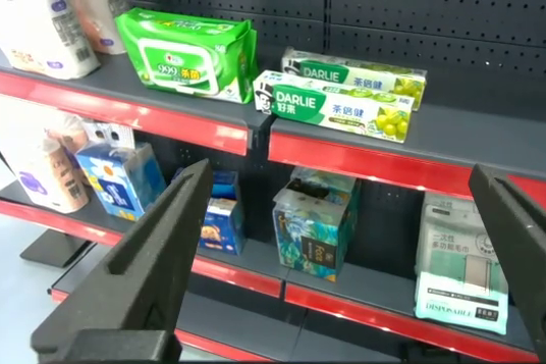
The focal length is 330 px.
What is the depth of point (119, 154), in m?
0.69
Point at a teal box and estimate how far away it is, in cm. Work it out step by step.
Location: (120, 168)
Edges: (95, 191), (155, 159)
Apparent size = √((155 - 95)² + (191 - 159)²) = 68 px
Physical size ≈ 15.3 cm
Distance from the camera = focal length × physical size / apparent size = 330 × 15.3 / 68 = 74.2 cm
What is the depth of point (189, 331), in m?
0.94
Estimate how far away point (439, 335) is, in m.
0.65
